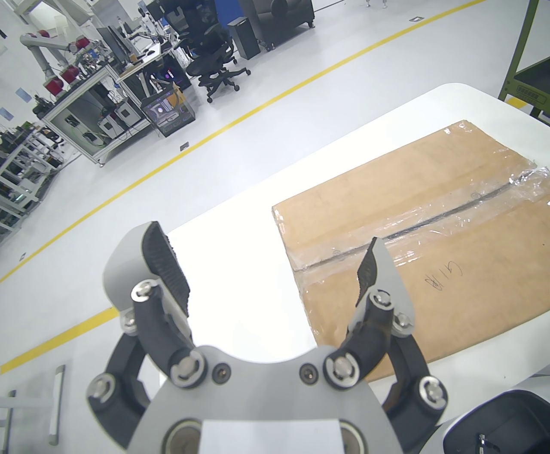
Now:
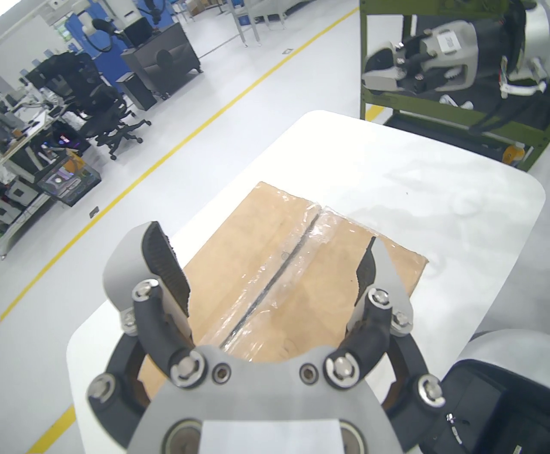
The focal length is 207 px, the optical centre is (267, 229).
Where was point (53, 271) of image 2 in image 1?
[141, 187]
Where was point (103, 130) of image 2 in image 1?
[207, 71]
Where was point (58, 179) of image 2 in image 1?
[160, 109]
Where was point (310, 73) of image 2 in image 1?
[438, 48]
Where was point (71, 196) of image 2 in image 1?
[168, 127]
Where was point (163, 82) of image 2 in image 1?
[271, 32]
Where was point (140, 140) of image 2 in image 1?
[237, 87]
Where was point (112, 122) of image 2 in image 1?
[216, 64]
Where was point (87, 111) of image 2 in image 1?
[197, 49]
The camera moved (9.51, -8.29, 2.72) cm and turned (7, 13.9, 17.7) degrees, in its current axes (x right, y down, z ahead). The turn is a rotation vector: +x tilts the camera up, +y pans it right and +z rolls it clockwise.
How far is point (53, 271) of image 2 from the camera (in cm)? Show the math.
Match in image 1: (141, 187)
Lens distortion: too large to triangulate
Depth by eye ~ 172.4 cm
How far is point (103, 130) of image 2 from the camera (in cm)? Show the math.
Match in image 1: (207, 71)
Lens distortion: too large to triangulate
Depth by eye ~ 232.0 cm
